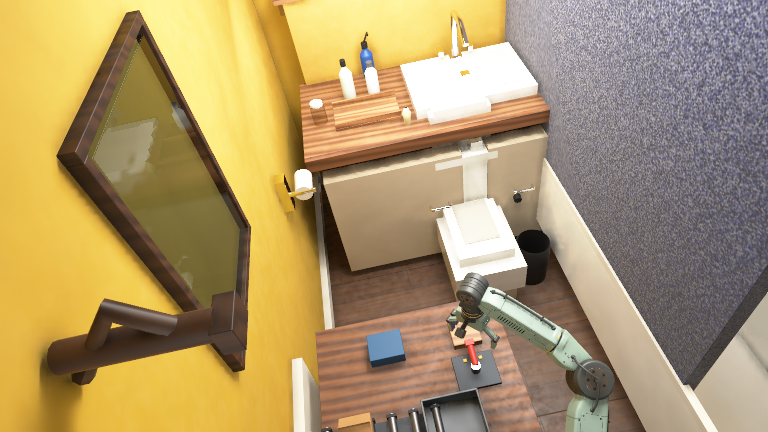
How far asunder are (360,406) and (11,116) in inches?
51.27

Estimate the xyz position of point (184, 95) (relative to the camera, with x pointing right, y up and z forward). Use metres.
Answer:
(-0.516, 0.312, 1.274)

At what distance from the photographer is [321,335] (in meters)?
1.816

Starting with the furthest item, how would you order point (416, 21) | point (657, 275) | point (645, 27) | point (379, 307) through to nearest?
point (379, 307) → point (416, 21) → point (657, 275) → point (645, 27)

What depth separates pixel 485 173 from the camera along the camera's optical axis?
254.0cm

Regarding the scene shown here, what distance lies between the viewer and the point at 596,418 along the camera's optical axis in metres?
1.187

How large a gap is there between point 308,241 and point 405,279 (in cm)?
61.7

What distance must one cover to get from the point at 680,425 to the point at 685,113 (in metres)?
1.099

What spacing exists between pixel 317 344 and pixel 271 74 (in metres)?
1.597

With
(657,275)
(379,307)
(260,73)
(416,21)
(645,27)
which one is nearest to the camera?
(645,27)

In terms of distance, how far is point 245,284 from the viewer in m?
1.356

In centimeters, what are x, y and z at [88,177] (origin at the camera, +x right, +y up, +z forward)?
(-44.0, 5.7, 73.3)

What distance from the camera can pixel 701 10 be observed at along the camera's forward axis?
121.3 centimetres

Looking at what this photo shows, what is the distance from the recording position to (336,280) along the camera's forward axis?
9.771 ft

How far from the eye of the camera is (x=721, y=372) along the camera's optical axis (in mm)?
2082

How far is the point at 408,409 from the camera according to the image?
1.585m

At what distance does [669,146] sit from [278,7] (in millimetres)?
1999

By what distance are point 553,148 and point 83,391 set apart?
7.162ft

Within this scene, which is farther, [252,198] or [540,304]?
[540,304]

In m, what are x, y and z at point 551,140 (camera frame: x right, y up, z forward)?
(0.810, 0.365, 2.380)

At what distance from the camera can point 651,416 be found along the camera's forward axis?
192.9cm

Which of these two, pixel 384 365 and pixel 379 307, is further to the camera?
pixel 379 307

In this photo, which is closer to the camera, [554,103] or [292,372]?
[292,372]
